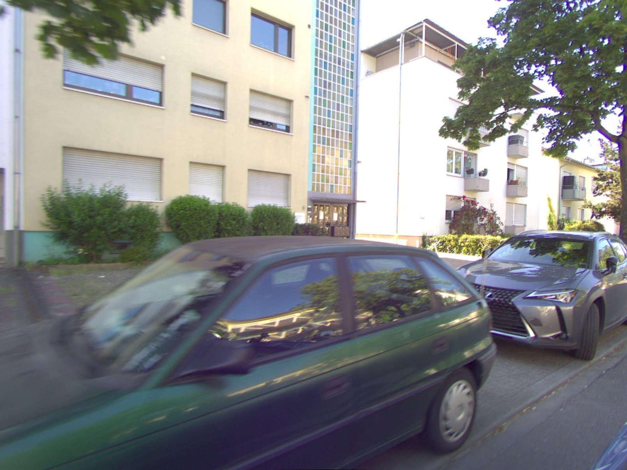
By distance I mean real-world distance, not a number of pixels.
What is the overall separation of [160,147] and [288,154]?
15.6 feet

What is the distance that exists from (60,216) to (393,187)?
56.1ft

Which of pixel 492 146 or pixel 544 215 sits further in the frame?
pixel 544 215

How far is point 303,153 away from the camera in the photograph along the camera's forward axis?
1532cm

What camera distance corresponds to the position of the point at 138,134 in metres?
11.6

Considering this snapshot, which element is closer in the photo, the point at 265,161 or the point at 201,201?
the point at 201,201

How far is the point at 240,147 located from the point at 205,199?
2.50 meters

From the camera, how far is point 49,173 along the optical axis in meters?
10.3

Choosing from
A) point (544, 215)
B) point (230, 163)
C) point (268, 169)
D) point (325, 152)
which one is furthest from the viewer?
point (544, 215)

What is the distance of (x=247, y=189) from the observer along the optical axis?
13849 millimetres

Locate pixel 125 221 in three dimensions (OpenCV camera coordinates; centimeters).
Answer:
(-515, -35, 1085)

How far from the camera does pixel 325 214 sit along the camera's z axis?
53.5 feet

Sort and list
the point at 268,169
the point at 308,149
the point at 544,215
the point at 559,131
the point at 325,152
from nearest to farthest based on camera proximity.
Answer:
the point at 559,131 → the point at 268,169 → the point at 308,149 → the point at 325,152 → the point at 544,215

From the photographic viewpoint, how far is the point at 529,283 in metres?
4.50

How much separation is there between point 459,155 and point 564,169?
54.7ft

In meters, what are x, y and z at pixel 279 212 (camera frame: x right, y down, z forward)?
(-1.14, -0.71, 13.19)

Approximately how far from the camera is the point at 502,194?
1062 inches

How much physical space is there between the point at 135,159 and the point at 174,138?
4.30 ft

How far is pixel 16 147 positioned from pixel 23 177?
71cm

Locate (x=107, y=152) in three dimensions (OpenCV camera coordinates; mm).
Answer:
(-5832, -2253, 11235)

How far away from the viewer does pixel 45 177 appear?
402 inches

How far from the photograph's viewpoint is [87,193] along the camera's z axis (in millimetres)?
10469

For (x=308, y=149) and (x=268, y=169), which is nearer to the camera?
(x=268, y=169)
